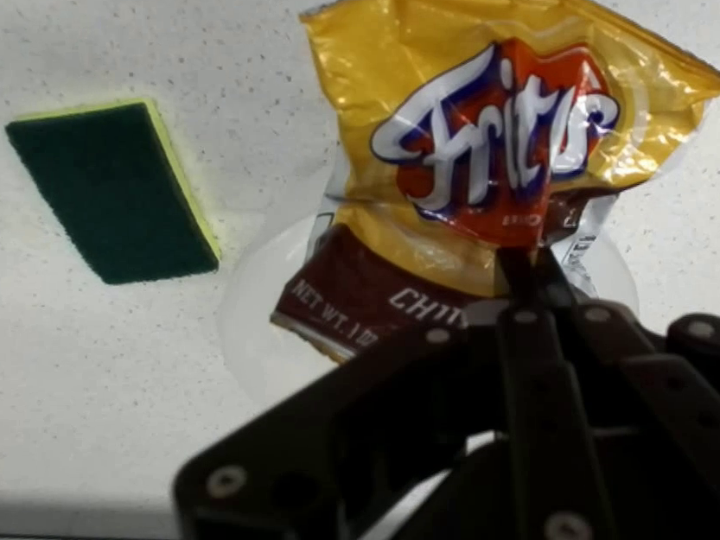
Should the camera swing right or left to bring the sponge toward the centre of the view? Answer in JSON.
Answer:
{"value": "left"}
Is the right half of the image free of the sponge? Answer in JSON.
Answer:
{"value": "yes"}
